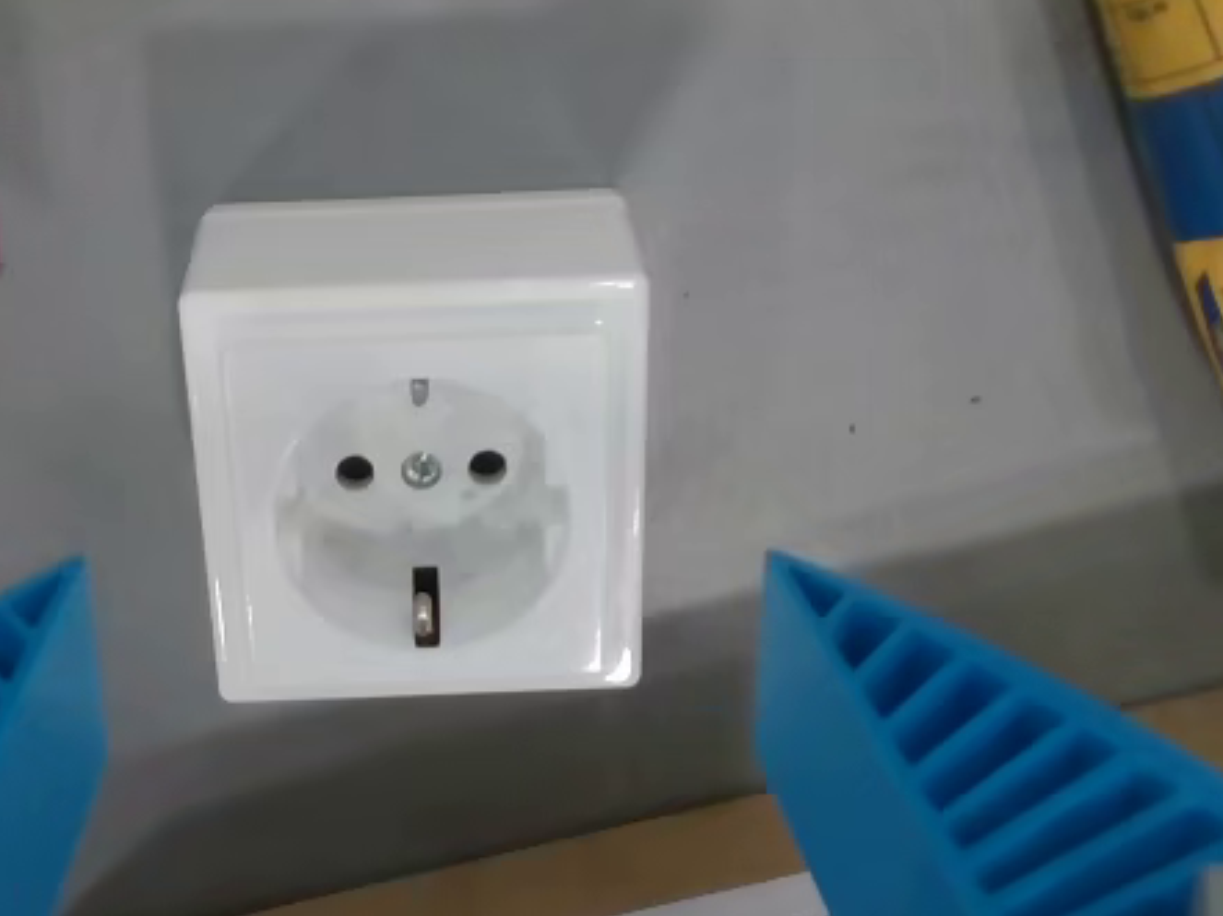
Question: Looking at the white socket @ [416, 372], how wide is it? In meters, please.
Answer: 0.059 meters

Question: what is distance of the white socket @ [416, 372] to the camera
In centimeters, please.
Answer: 21.7 centimeters

